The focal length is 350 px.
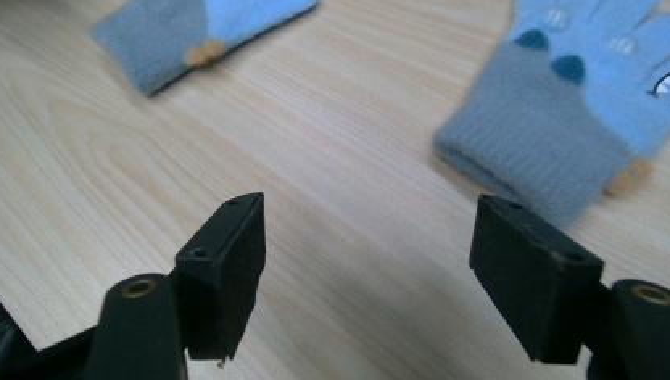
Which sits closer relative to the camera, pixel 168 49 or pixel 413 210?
pixel 413 210

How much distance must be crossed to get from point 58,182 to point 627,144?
235mm

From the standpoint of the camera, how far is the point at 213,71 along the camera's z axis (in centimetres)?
17.8

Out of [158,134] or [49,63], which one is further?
[49,63]

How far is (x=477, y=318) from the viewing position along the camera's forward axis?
0.117 meters

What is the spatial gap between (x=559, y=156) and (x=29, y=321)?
205 mm

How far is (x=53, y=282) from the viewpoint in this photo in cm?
13.8

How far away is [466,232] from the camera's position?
0.426ft

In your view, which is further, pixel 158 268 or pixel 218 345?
pixel 158 268

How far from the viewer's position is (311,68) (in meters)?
0.172

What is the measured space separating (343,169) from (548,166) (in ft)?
0.245

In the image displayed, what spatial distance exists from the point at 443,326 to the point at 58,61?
23.8cm

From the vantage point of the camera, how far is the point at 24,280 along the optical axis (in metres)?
0.139

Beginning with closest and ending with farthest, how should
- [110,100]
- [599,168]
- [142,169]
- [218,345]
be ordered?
[218,345]
[599,168]
[142,169]
[110,100]

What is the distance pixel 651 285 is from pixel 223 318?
0.078 m

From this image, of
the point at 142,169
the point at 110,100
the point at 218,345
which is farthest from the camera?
the point at 110,100

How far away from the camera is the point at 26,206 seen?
15.5 cm

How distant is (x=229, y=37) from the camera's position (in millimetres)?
172

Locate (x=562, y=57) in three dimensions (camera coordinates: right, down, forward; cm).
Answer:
(9.2, -5.3, 14.0)

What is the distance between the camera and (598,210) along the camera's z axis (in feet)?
0.420

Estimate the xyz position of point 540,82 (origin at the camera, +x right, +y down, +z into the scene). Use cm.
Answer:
(8.0, -4.2, 13.6)

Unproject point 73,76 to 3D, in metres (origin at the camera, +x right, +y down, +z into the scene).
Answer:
(-0.143, -0.062, 0.188)

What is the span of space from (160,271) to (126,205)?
0.037 meters
